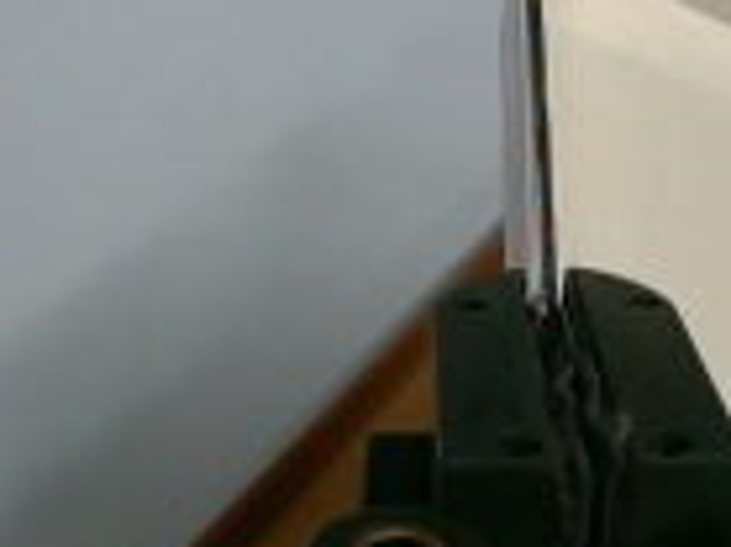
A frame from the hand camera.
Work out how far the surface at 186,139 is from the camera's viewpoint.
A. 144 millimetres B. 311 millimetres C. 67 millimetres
B
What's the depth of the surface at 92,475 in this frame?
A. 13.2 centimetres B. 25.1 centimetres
B
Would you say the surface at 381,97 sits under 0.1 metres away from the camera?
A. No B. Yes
A
